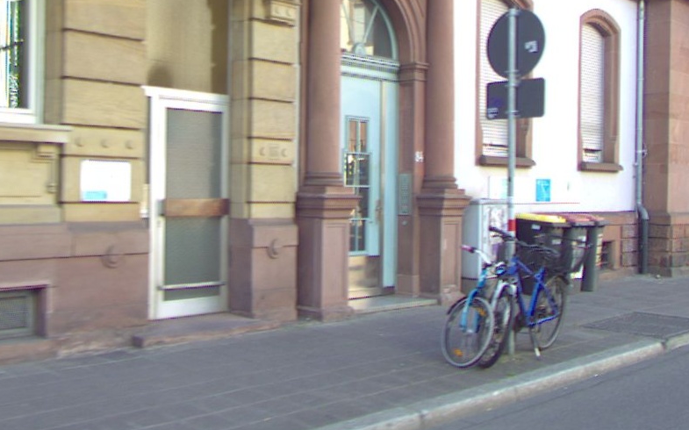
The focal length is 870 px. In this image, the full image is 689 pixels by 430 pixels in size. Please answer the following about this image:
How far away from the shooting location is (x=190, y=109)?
8.34 meters

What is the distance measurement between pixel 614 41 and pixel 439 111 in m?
5.89

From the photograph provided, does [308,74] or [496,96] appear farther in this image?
[308,74]

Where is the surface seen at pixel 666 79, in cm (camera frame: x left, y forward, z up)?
(-532, 1604, 224)

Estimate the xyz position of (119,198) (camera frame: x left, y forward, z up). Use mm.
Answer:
(1939, 7334, 130)

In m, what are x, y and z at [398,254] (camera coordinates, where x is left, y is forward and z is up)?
(-0.63, 11.16, -0.46)

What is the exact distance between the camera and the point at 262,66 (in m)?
8.66

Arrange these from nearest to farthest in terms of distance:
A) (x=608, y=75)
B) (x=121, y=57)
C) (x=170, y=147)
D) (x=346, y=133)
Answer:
(x=121, y=57), (x=170, y=147), (x=346, y=133), (x=608, y=75)

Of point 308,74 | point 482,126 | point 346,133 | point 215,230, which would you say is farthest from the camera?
point 482,126

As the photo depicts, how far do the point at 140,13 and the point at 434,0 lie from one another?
4661mm

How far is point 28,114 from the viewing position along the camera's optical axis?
7.01 m

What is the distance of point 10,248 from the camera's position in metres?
6.44

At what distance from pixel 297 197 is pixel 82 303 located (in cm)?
300

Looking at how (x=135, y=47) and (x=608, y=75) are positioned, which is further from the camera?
(x=608, y=75)

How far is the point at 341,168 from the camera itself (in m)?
10.3

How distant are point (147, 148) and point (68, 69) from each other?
1.25m

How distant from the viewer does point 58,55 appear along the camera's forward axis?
6.89 m

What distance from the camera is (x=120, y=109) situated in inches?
287

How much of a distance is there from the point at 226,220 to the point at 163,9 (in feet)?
6.96

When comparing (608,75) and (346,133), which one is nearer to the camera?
(346,133)

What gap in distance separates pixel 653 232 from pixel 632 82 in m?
2.47

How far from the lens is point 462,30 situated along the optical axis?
11809mm

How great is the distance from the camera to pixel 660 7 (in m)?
16.0
